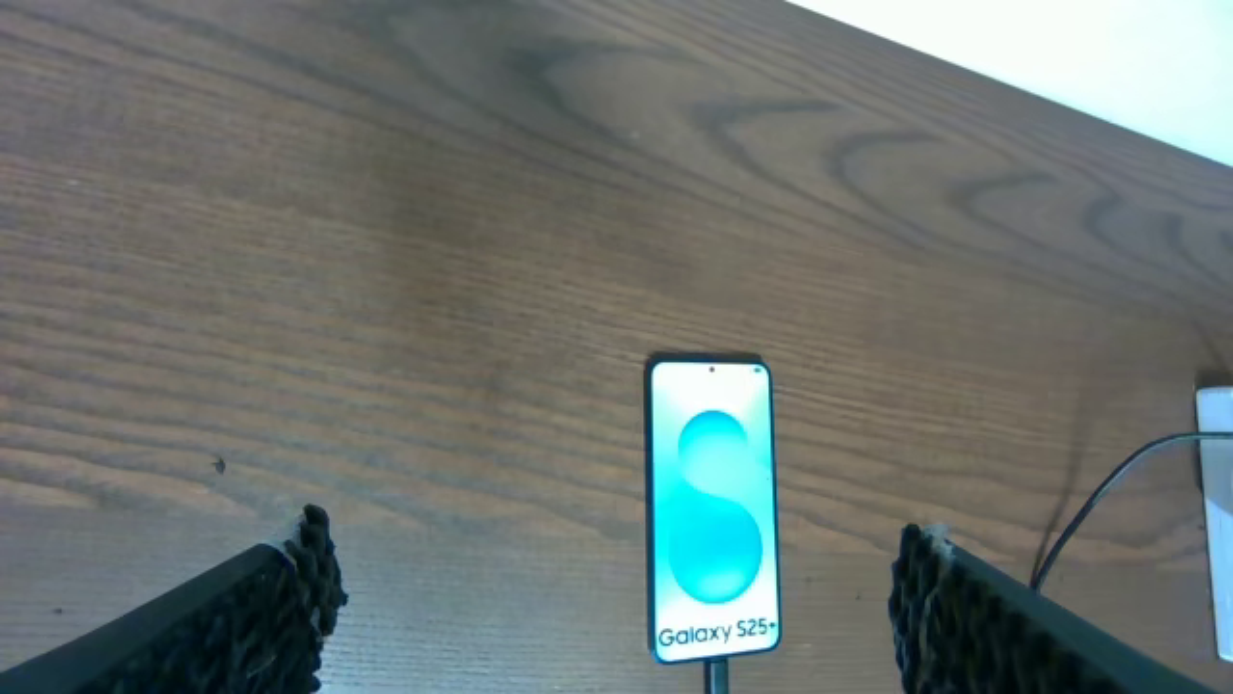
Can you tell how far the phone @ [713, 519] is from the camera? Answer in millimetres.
about 335 mm
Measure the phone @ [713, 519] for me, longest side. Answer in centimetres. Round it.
about 16 cm
